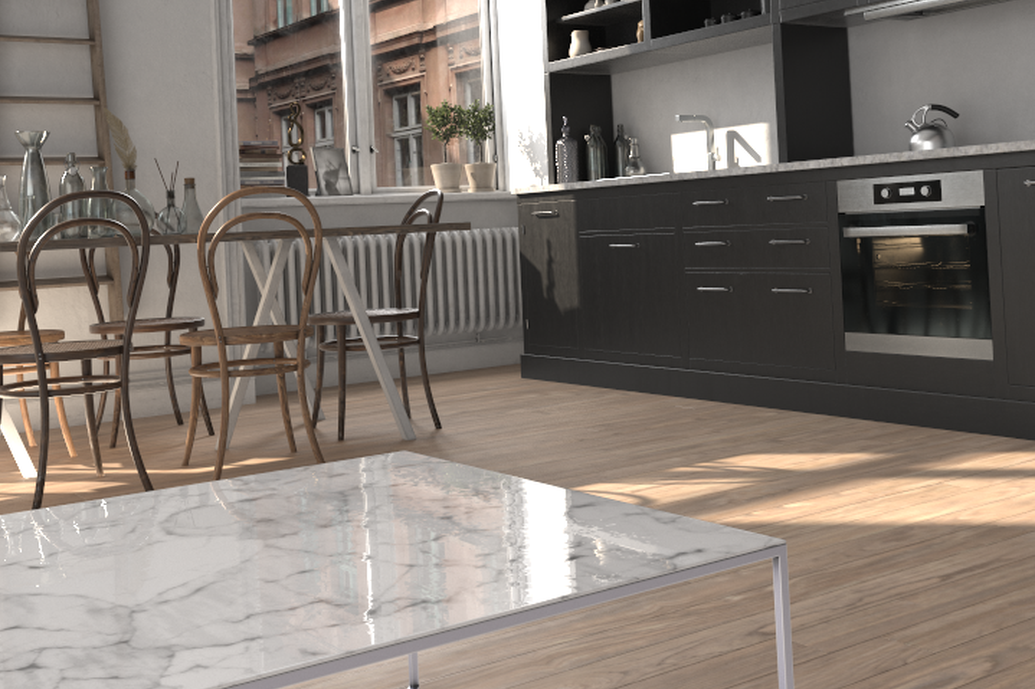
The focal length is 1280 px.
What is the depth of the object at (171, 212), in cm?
459.0
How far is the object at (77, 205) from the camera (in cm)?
440.2
